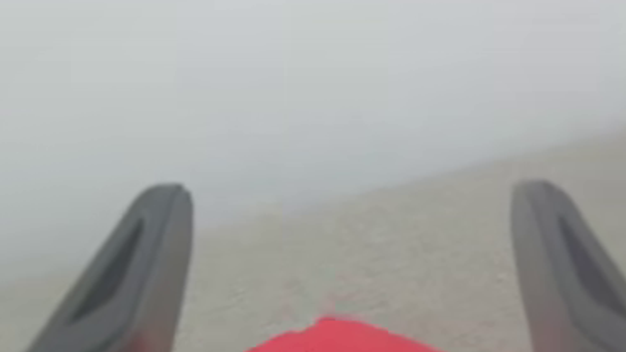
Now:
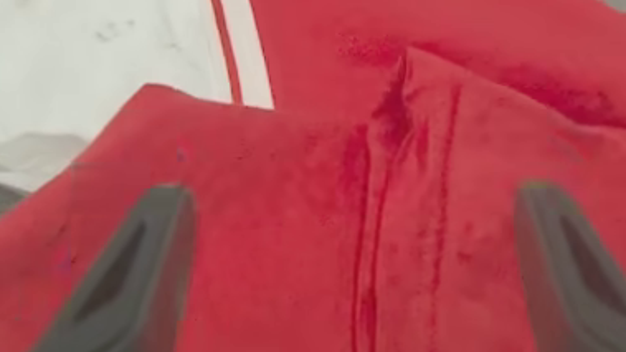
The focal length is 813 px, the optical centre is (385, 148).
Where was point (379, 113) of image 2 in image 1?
out of view
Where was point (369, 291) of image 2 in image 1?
out of view
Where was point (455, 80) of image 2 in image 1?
out of view
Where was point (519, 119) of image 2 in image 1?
out of view
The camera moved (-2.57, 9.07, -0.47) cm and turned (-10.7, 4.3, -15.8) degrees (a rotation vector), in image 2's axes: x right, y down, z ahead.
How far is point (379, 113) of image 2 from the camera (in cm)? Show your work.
Match in image 1: out of view, so can't triangulate
Depth by eye ≈ 23.6 cm
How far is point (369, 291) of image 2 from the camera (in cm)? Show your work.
Match in image 1: out of view, so can't triangulate
Depth by eye ≈ 20.0 cm
